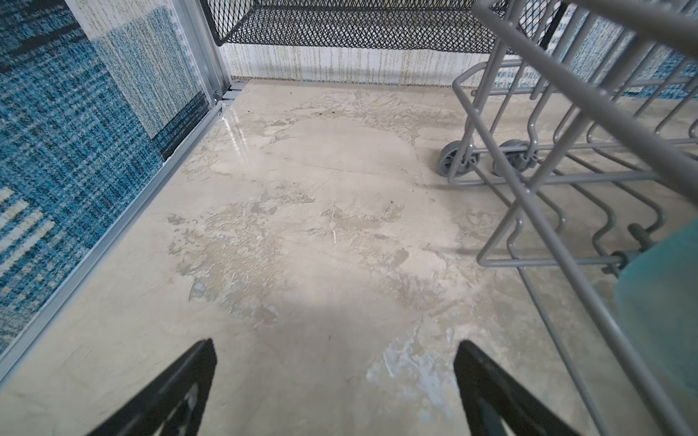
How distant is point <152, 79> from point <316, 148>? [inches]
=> 9.5 inches
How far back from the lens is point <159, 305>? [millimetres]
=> 175 millimetres
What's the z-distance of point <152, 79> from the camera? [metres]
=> 0.307 metres
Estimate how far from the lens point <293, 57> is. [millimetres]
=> 381 millimetres
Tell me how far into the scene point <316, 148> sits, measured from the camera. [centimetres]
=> 28.4 centimetres
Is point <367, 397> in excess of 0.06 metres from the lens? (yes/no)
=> yes
